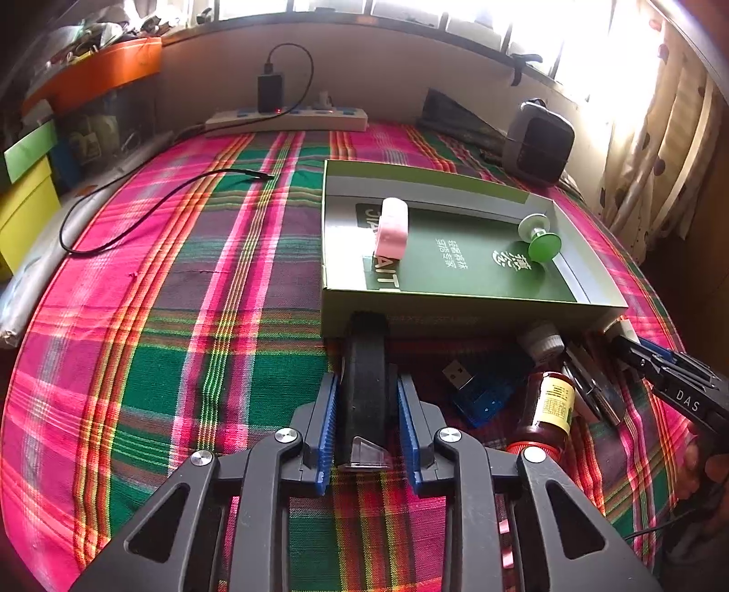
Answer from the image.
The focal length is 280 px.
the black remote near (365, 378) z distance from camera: 4 in
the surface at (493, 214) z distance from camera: 10 in
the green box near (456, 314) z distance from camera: 5 in
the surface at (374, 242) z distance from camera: 8 in
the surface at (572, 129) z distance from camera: 11 in
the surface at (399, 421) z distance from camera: 4 in
